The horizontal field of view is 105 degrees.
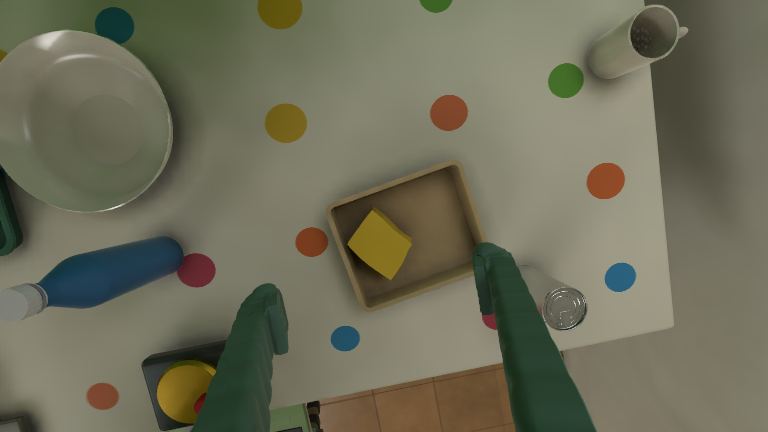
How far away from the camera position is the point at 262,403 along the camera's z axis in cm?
11.7

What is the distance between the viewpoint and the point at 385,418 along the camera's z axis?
146.4 centimetres

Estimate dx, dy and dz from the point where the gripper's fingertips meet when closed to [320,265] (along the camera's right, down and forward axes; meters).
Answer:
(-0.108, 0.032, 0.298)

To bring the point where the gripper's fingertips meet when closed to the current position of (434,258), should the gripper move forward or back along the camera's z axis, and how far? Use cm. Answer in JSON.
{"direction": "forward", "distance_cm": 30.0}

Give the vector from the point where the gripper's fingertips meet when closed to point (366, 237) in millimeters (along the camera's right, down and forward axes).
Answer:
(-24, -21, 240)

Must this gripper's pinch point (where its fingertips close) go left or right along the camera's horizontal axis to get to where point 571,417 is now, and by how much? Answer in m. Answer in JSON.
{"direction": "right", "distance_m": 0.049}

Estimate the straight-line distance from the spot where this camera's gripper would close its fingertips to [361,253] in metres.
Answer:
0.25

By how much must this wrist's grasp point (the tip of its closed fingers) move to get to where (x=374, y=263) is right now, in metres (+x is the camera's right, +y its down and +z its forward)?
(-0.012, 0.020, 0.246)

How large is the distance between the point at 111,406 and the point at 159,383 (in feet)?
0.52

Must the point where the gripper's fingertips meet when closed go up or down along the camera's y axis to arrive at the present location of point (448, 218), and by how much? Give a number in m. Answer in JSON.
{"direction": "up", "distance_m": 0.050}

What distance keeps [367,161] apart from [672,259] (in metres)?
0.89

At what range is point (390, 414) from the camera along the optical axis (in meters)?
1.46

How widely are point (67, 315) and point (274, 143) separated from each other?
0.47 metres

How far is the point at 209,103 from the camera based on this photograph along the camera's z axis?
49.3 centimetres

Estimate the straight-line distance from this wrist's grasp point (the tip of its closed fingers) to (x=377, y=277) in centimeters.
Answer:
30.4

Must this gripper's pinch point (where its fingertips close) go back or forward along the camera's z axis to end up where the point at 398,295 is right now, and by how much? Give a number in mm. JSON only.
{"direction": "forward", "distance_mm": 266}

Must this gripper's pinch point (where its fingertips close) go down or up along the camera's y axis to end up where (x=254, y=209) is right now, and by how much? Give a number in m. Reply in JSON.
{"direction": "up", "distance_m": 0.066}

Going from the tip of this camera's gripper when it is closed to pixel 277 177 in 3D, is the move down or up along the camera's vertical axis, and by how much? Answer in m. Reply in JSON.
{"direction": "up", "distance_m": 0.120}

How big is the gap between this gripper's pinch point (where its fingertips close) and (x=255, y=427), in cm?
13.6

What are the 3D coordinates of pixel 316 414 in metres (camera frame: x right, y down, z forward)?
(-0.267, 0.786, 1.186)
